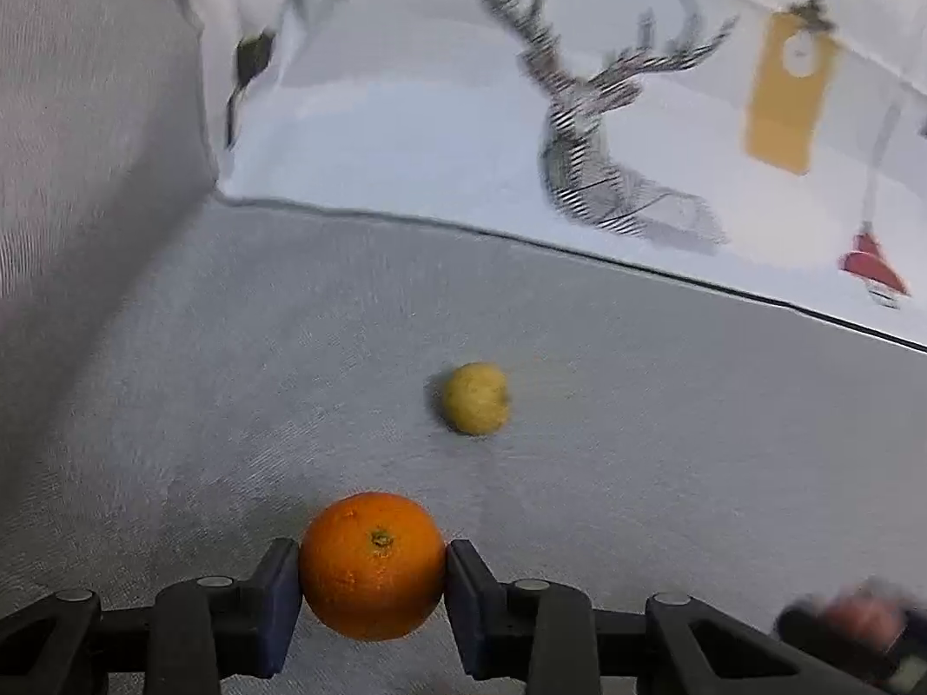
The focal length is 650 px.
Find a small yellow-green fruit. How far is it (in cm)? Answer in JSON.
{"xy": [474, 393], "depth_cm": 24.2}
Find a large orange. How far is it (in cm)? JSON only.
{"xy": [374, 549], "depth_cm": 14.2}
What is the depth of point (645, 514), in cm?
24.9
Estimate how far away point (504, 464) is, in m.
0.25
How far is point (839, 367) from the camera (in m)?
0.32
